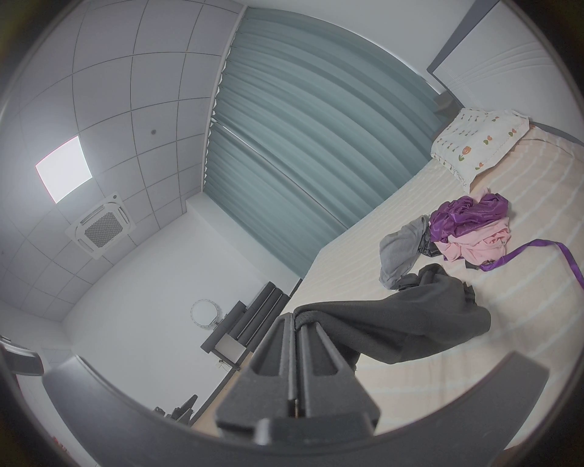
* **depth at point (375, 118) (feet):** 3.7
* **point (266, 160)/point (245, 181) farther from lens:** point (245, 181)
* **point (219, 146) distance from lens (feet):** 7.2
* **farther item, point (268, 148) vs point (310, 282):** point (268, 148)
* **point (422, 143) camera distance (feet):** 3.3
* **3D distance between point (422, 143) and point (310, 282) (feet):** 5.3
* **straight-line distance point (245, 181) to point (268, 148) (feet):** 2.4
